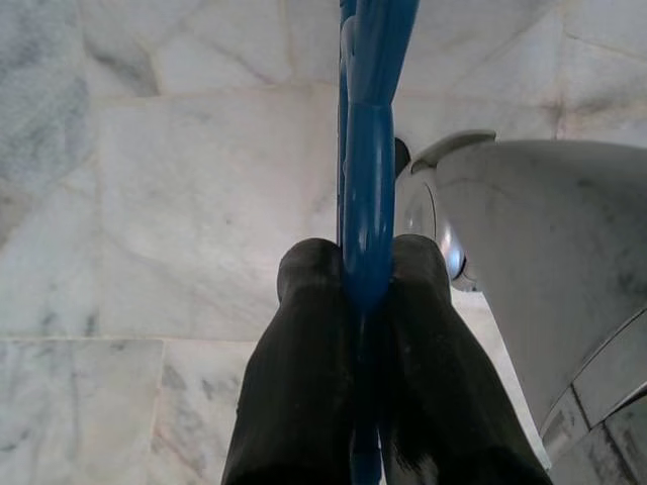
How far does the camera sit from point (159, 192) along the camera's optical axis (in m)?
0.628

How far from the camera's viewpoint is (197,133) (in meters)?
0.603

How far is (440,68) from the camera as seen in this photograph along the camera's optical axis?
1.841 ft

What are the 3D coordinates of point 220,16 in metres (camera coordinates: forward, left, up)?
(0.561, 0.140, 0.314)

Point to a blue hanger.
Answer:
(369, 152)

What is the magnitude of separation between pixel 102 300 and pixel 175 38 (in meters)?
0.426

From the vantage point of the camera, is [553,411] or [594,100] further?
[594,100]

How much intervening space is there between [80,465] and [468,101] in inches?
35.59

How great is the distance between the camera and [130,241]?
648 millimetres

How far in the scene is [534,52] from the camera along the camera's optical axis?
1.827 ft

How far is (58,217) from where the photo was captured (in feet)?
2.115

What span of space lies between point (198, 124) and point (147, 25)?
0.148 metres

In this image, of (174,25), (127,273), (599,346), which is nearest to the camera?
(599,346)

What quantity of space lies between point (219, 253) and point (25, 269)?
1.072 feet

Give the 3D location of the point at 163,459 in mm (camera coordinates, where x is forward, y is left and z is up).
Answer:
(729, 285, -389)

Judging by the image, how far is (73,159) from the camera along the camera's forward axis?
2.039 feet

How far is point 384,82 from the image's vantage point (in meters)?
0.066

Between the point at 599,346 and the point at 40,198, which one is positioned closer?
the point at 599,346
